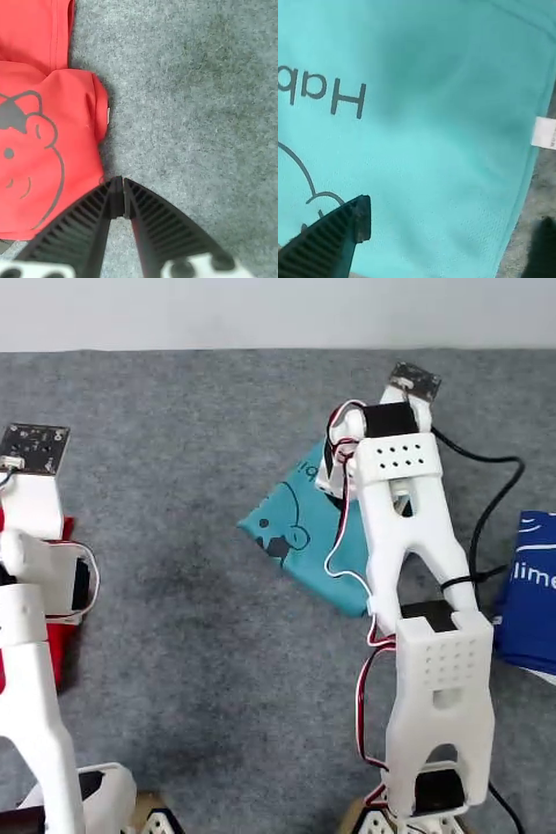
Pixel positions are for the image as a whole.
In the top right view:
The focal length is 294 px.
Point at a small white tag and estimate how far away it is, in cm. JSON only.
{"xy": [551, 132], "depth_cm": 15.9}
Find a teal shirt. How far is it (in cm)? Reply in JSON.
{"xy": [423, 131], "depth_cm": 16.5}
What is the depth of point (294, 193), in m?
0.19
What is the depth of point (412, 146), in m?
0.17
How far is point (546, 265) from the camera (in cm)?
8.6
